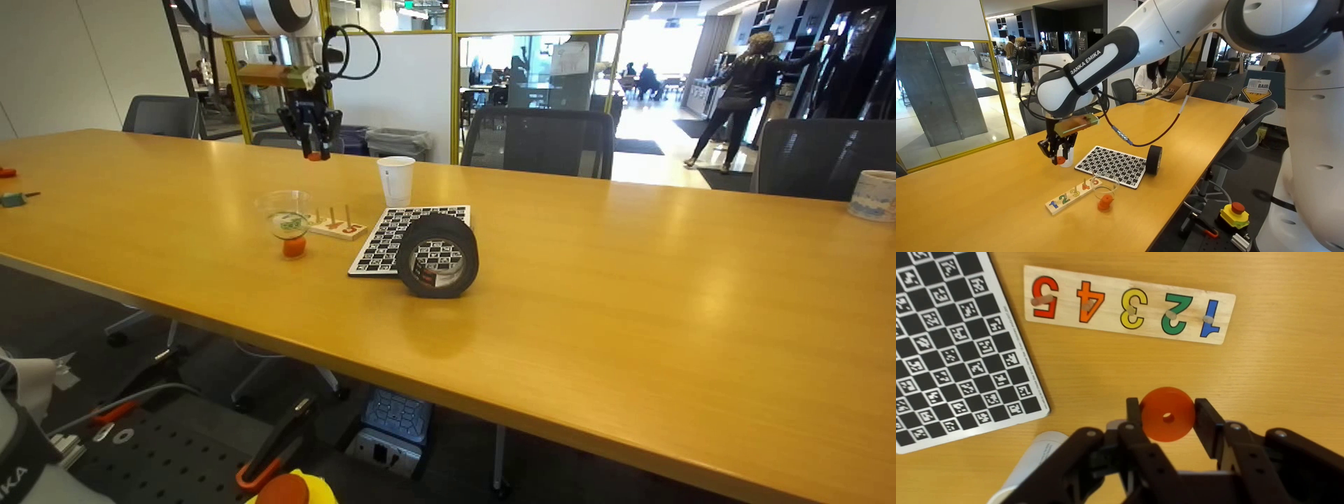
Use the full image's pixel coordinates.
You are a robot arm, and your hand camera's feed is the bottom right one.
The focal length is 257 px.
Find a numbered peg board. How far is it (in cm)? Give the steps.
Location: (1109, 297)
Edge pixels: (1024, 293), (1229, 319)
Size in the image = sqrt((1229 - 1024)^2 + (319 - 293)^2) = 207 px
Physical size ≈ 21.4 cm
Distance = focal length * physical size / size in the image = 257 * 21.4 / 207 = 26.6 cm
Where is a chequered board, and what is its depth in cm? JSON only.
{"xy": [959, 356], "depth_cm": 28.1}
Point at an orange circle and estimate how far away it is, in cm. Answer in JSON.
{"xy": [1166, 400], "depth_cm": 15.8}
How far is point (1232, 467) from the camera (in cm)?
10.2
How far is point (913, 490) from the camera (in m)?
0.37
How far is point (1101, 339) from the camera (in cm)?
29.0
